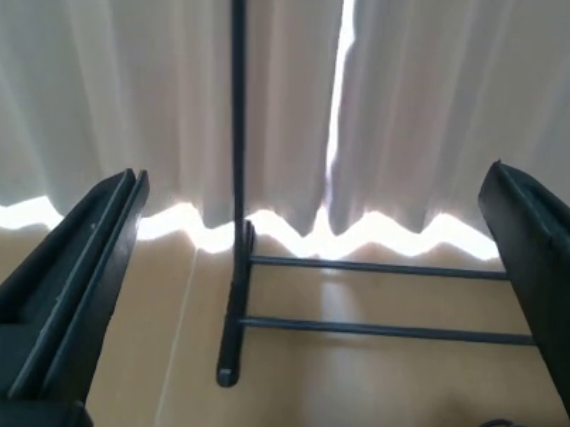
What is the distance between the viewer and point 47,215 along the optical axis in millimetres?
1109

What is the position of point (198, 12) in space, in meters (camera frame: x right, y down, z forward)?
(-0.145, -0.338, 0.755)

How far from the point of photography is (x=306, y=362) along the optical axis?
85.8cm

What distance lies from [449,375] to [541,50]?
59.8 centimetres

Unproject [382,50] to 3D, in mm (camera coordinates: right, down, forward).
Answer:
(168, -284, 789)

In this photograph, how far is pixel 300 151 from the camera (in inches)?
37.08

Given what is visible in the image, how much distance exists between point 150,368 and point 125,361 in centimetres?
5.2

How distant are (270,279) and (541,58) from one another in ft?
2.163

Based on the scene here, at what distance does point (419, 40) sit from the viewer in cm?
79.9

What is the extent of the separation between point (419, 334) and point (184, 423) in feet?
1.524

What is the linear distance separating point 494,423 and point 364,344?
250mm

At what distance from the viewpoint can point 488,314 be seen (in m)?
0.951

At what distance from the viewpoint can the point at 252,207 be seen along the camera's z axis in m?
1.082

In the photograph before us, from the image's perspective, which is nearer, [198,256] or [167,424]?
[167,424]

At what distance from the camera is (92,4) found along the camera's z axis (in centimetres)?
76.9

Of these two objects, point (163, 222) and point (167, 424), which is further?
point (163, 222)

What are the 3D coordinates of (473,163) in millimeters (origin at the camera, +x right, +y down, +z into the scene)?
(388, -105, 952)

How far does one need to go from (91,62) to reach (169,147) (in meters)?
0.223

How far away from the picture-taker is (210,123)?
0.897 metres

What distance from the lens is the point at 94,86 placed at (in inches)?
34.72

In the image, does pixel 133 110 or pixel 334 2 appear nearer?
pixel 334 2
